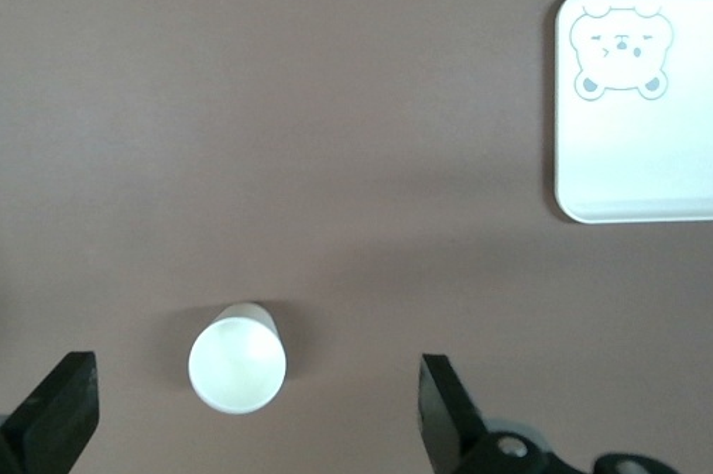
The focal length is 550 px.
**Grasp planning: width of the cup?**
79 mm

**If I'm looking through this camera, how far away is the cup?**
431 mm

